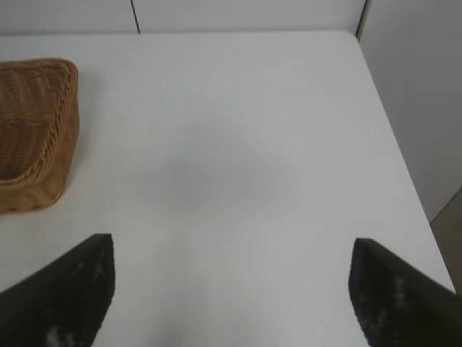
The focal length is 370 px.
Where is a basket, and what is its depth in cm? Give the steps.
Position in the image: (39, 106)
Edges: (39, 59), (39, 208)
Span in the image = 208 - 59 = 149 px
Real span ≈ 17.6 cm
Depth = focal length * real span / span in the image = 370 * 17.6 / 149 = 43.7 cm
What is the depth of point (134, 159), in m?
0.46
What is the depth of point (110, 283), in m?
0.12
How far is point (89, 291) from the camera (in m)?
0.10
